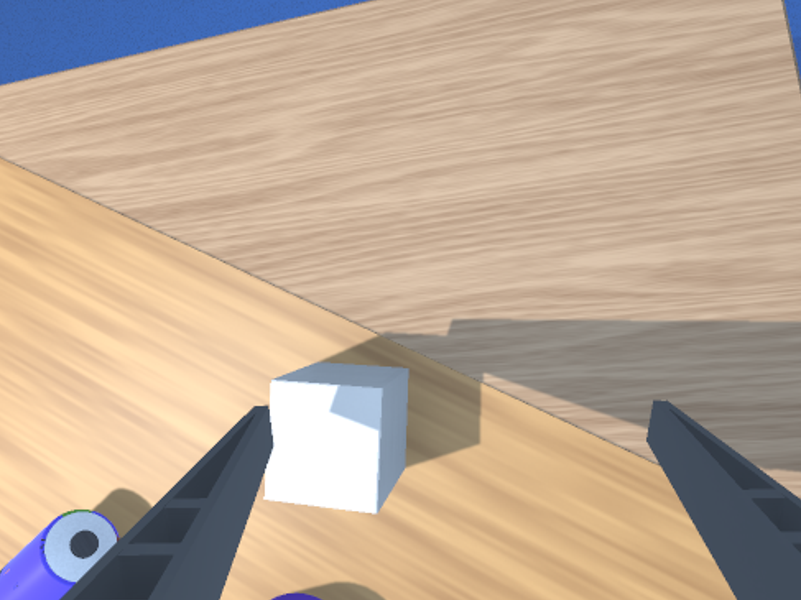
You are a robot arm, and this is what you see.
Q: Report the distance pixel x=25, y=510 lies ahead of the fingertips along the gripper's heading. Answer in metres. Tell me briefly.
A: 0.05 m in the pointing direction.
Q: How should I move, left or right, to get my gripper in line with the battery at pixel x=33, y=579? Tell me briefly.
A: Left, judging by the image.
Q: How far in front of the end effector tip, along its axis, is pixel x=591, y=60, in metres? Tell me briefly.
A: 0.07 m along the approach axis.
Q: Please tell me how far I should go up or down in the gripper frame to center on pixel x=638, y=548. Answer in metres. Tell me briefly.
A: Moving 0.05 m down aligns it.
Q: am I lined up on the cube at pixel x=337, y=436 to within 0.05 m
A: yes
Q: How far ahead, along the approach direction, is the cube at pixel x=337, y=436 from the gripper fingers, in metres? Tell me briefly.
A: Around 0.01 m to go.
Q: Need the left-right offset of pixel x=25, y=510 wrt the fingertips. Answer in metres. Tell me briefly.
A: My estimate is 0.16 m left.
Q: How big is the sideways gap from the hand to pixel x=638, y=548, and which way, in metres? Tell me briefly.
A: It's 0.05 m right.
